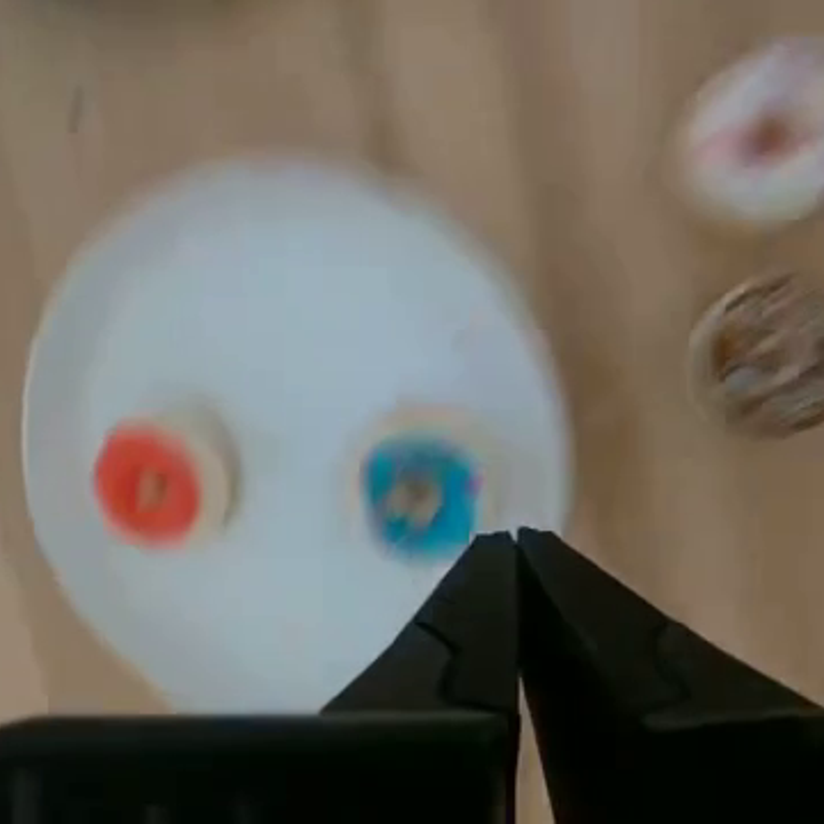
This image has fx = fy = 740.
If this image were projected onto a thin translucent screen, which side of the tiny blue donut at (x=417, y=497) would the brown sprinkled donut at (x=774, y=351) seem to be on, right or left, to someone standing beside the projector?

Right

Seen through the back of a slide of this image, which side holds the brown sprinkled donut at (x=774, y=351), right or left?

Left

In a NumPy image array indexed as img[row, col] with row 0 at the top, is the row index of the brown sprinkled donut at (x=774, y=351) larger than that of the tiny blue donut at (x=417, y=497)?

No

